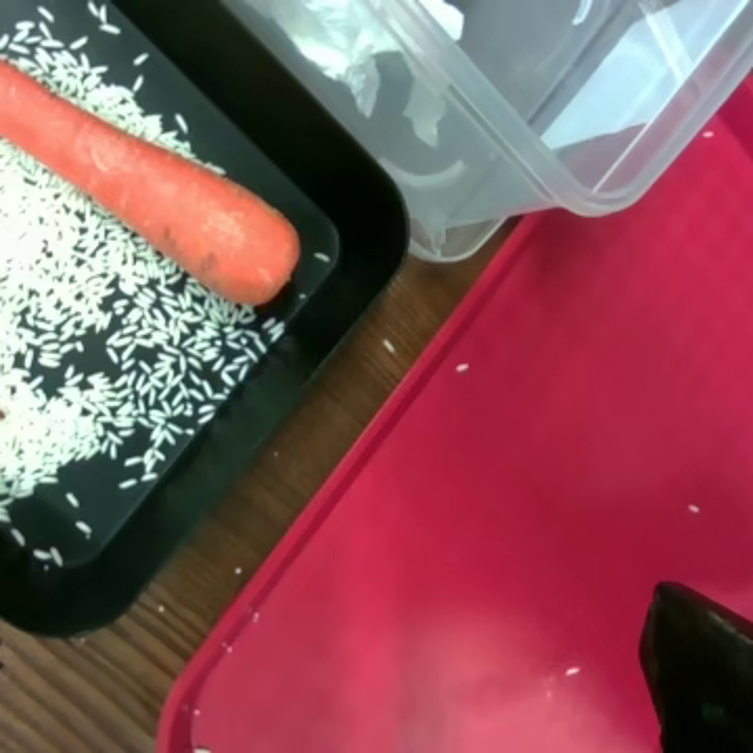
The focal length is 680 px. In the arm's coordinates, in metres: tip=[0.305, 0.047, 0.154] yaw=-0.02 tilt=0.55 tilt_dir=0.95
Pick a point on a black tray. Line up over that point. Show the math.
Black tray: at (268, 134)
Going straight down, the gripper lands at: (168, 466)
Offset right in the image ≈ 0.034 m
Offset up in the image ≈ 0.122 m
Image right, in the arm's axes = (cos(yaw), sin(yaw)) = (cos(-0.02), sin(-0.02)) = (1.000, -0.020)
Image up, in the arm's axes = (-sin(yaw), cos(yaw)) = (0.020, 1.000)
Move = offset right × image right + offset up × image up = 0.034 × (1.000, -0.020) + 0.122 × (0.020, 1.000) = (0.036, 0.121) m
New position = tip + move = (0.305, 0.047) + (0.036, 0.121) = (0.341, 0.168) m
Length of the move = √(0.036² + 0.121²) = 0.126 m
Lined up before the move (within 0.02 m)? 0.126 ≥ 0.02, so no
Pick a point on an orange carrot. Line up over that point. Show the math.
Orange carrot: at (195, 212)
Going straight down, the gripper lands at: (168, 466)
Offset right in the image ≈ 0.003 m
Offset up in the image ≈ 0.086 m
Image right, in the arm's axes = (cos(yaw), sin(yaw)) = (cos(-0.02), sin(-0.02)) = (1.000, -0.020)
Image up, in the arm's axes = (-sin(yaw), cos(yaw)) = (0.020, 1.000)
Move = offset right × image right + offset up × image up = 0.003 × (1.000, -0.020) + 0.086 × (0.020, 1.000) = (0.005, 0.086) m
New position = tip + move = (0.305, 0.047) + (0.005, 0.086) = (0.310, 0.133) m
Length of the move = √(0.005² + 0.086²) = 0.086 m
Lined up before the move (within 0.02 m)? 0.086 ≥ 0.02, so no
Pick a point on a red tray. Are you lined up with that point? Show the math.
Red tray: at (691, 429)
Going straight down, the gripper lands at: (168, 466)
Offset right in the image ≈ 0.254 m
Offset up in the image ≈ 0.008 m
Image right, in the arm's axes = (cos(yaw), sin(yaw)) = (cos(-0.02), sin(-0.02)) = (1.000, -0.020)
Image up, in the arm's axes = (-sin(yaw), cos(yaw)) = (0.020, 1.000)
Move = offset right × image right + offset up × image up = 0.254 × (1.000, -0.020) + 0.008 × (0.020, 1.000) = (0.254, 0.003) m
New position = tip + move = (0.305, 0.047) + (0.254, 0.003) = (0.559, 0.050) m
Length of the move = √(0.254² + 0.003²) = 0.254 m
Lined up (within 0.02 m)? 0.254 ≥ 0.02, so no
